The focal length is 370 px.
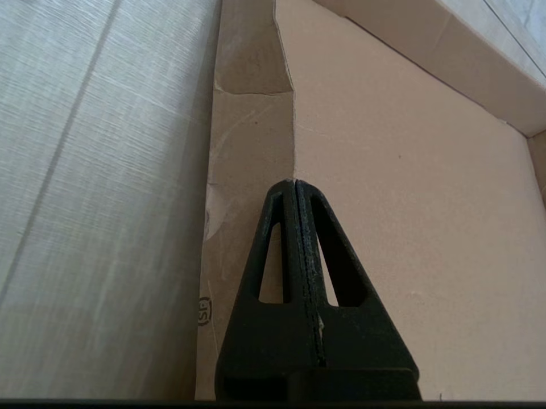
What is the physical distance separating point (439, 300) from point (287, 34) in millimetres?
187

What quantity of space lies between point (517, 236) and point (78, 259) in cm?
32.4

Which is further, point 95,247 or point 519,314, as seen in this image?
point 519,314

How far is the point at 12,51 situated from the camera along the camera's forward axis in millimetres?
121

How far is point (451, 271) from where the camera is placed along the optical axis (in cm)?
25.1

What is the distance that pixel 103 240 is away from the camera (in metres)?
0.130

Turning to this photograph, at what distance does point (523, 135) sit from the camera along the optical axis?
34.7cm

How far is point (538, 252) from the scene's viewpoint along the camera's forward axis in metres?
0.320

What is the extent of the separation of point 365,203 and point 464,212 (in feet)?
0.333

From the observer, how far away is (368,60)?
241 millimetres

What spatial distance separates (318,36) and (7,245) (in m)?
0.191

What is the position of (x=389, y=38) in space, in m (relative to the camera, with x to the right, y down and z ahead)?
(0.078, -0.111, 0.248)

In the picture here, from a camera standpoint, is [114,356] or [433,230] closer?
[114,356]

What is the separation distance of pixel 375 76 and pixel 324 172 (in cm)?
8.5

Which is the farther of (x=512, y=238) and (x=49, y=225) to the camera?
(x=512, y=238)

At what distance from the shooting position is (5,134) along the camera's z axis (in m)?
0.119

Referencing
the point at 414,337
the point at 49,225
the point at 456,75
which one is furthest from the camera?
the point at 456,75

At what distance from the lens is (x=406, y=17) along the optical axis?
0.235 m

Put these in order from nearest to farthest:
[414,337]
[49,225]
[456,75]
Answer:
[49,225], [414,337], [456,75]

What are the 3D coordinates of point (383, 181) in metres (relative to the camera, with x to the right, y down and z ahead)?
(0.068, -0.014, 0.229)

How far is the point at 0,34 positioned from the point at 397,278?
8.53 inches

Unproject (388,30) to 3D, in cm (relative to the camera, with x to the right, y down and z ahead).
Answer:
(7.6, -11.4, 24.3)

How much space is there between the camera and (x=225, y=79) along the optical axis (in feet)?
0.535
